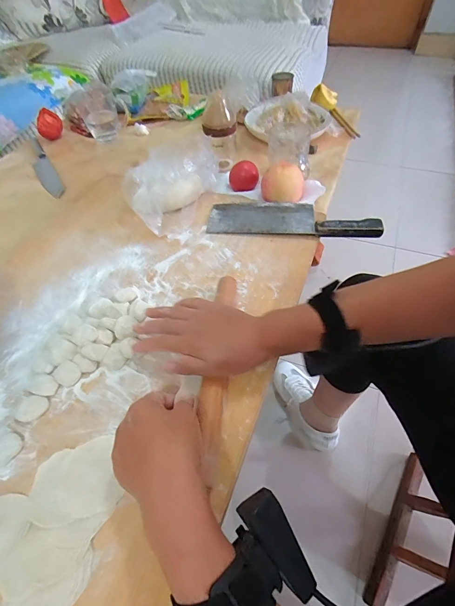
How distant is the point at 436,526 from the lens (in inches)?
25.16

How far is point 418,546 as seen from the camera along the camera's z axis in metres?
0.64

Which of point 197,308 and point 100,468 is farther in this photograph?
point 197,308

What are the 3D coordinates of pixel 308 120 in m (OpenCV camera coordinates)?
(0.187, -0.422, 0.738)

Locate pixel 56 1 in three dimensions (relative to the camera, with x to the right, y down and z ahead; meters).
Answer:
(-0.800, -1.416, 1.503)

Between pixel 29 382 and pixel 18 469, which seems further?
pixel 29 382

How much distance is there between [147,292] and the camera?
458 mm

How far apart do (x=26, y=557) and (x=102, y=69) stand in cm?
169.8

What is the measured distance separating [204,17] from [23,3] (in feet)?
2.71

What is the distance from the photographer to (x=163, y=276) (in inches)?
18.72

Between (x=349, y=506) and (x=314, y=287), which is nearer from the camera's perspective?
(x=349, y=506)

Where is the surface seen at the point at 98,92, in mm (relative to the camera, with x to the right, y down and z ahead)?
(-323, -527, 802)

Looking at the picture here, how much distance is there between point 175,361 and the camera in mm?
348

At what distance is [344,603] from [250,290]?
0.62 m

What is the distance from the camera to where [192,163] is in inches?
19.32

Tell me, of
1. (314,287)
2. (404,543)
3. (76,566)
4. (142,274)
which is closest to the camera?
(76,566)

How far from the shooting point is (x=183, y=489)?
227 millimetres

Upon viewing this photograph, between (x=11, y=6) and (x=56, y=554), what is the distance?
7.079 ft

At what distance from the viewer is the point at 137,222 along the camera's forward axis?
1.807 ft

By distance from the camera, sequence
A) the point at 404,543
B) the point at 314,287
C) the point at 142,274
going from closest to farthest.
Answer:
the point at 142,274 < the point at 404,543 < the point at 314,287

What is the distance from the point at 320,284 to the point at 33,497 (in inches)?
40.25

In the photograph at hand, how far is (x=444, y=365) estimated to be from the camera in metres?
0.48

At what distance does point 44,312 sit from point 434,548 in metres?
0.83
